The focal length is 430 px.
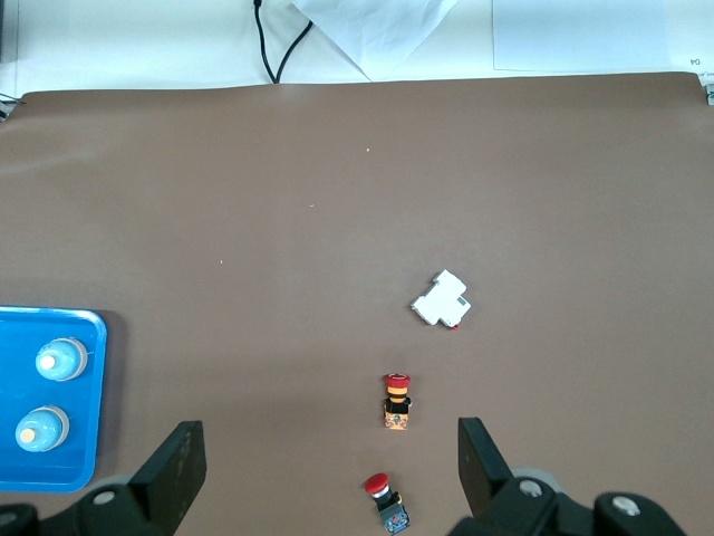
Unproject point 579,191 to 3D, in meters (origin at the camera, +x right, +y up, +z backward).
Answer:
(0.357, 0.127, -0.697)

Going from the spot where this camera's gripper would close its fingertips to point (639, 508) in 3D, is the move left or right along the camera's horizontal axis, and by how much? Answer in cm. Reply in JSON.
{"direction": "right", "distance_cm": 7.2}

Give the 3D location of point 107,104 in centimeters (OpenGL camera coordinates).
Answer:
(-41.2, 27.0, -69.9)

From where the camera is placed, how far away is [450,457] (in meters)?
0.660

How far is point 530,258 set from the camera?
687 millimetres

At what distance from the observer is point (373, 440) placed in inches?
26.00

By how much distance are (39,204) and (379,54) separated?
1.975ft

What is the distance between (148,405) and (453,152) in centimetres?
62.3

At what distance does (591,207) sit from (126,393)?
79.2cm

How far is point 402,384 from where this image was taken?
63.7cm

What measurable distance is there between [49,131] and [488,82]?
2.366 ft

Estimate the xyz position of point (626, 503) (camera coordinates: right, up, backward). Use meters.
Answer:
(0.059, -0.052, -0.095)

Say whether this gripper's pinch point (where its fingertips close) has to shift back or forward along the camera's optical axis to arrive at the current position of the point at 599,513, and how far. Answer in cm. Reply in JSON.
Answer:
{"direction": "back", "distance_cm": 6.8}

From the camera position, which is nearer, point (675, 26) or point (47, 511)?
point (47, 511)

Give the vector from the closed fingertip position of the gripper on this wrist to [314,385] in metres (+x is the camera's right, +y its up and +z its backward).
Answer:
(-0.059, -0.119, -0.502)

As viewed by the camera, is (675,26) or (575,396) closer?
(575,396)

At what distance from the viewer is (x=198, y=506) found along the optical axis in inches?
25.51

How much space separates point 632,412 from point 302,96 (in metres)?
0.726

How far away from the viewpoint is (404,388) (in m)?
0.638

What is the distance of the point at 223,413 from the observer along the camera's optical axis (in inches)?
26.00

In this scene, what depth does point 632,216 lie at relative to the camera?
695 mm

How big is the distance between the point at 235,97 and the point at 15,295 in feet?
1.532

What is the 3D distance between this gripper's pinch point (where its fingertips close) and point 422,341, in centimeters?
52.5

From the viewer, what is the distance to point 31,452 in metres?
0.648
